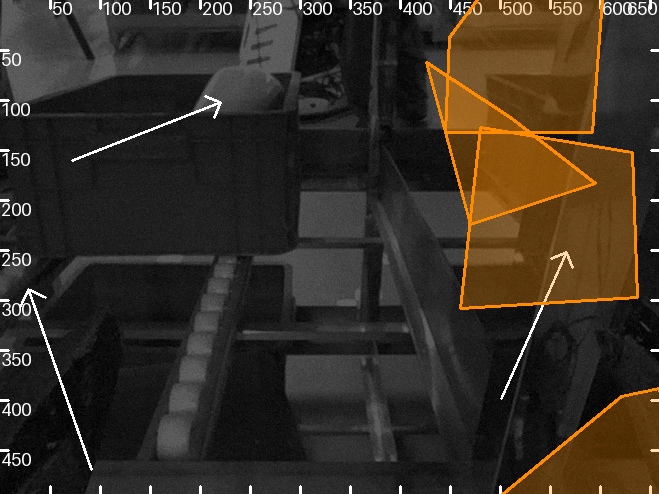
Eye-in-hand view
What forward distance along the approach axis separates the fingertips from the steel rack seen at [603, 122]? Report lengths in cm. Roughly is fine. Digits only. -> 14
